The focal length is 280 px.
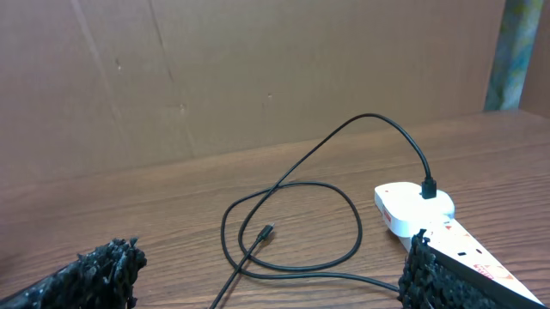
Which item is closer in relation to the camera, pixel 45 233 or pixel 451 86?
pixel 45 233

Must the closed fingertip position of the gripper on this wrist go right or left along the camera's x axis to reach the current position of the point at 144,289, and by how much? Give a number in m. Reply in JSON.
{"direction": "left", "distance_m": 0.148}

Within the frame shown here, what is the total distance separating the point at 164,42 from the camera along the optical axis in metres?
0.545

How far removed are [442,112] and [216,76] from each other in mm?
499

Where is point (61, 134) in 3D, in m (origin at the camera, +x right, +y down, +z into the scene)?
(-0.468, -0.042, 0.613)

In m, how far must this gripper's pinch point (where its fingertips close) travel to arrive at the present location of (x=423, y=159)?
0.255

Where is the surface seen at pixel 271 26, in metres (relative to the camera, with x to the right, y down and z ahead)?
(-0.002, -0.246, 0.536)

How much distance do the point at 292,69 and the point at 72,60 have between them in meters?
0.442

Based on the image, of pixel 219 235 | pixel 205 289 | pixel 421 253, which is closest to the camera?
pixel 421 253

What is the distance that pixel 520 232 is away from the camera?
310 millimetres

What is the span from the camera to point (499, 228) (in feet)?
1.045

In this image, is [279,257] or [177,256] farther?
[177,256]

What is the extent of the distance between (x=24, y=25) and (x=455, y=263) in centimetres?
74.1

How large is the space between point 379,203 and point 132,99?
1.711 feet

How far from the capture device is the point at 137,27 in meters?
0.532

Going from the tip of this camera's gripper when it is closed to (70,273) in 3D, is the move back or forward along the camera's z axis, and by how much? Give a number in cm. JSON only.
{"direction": "back", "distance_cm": 2.6}

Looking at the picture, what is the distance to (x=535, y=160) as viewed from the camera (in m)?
0.427

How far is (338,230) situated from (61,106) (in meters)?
0.615

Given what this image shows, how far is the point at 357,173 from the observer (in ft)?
1.547

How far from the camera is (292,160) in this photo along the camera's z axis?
1.806ft

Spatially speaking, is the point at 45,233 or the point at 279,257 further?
the point at 45,233

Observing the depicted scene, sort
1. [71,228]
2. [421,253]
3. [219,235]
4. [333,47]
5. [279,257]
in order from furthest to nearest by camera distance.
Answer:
[333,47] > [71,228] > [219,235] > [279,257] > [421,253]

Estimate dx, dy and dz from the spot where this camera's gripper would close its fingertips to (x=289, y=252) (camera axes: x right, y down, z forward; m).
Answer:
(0.021, 0.086, 0.244)

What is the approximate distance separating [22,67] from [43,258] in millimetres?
398

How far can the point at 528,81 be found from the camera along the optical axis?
578 mm

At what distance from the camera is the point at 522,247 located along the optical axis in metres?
0.292

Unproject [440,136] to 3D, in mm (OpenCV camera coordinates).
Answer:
(332, -34, 547)
